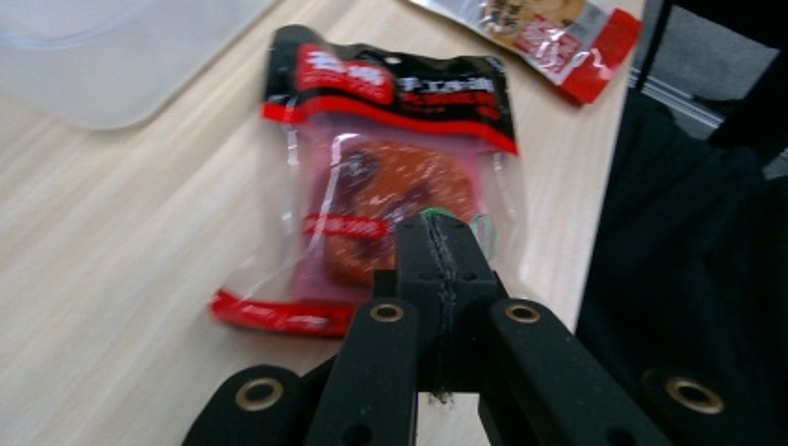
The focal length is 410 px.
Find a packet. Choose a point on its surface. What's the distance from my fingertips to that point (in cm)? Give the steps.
Where the fingertips would meet: pixel (428, 250), depth ≈ 11.4 cm
Packet: pixel (393, 118), depth ≈ 16.7 cm
Forward = object depth − fingertip depth = 16.7 − 11.4 = 5.3 cm
Right of the fingertips ≈ -1.0 cm
Down from the fingertips ≈ -5.1 cm
Distance = √(forward² + right² + down²) = √(5.3² + (-1.0)² + (-5.1)²) = 7.4 cm
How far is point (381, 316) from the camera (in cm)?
7.0
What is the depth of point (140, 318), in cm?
13.5
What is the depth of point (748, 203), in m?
0.274
